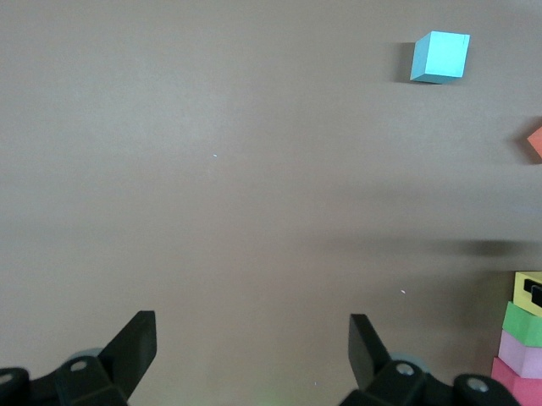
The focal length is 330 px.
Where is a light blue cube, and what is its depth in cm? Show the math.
Location: (439, 57)
Edge pixels: (412, 54), (465, 60)
Size in pixels = √((465 - 412)² + (60 - 54)²) = 53 px
Physical size ≈ 8.2 cm
Distance from the camera = focal length · physical size / size in pixels = 330 · 8.2 / 53 = 51.1 cm
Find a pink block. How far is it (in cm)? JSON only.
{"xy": [518, 353], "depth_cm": 60.2}
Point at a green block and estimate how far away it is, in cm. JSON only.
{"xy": [522, 322], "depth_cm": 59.6}
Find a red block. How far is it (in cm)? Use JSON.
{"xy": [517, 386], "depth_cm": 60.0}
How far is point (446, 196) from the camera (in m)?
0.597
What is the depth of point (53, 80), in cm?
56.1
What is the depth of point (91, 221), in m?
0.606
